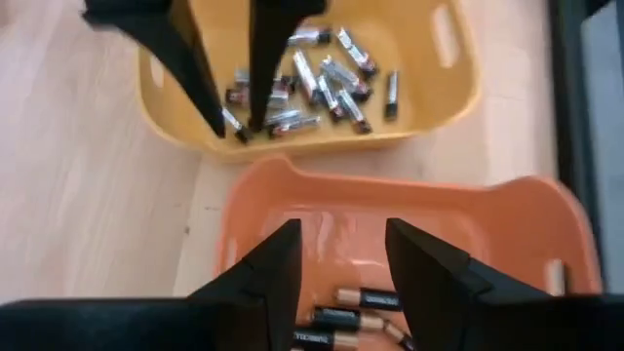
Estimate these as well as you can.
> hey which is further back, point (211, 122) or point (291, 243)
point (211, 122)
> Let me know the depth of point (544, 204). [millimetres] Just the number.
183
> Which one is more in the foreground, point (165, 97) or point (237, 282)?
point (237, 282)
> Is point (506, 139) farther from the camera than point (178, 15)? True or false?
True.
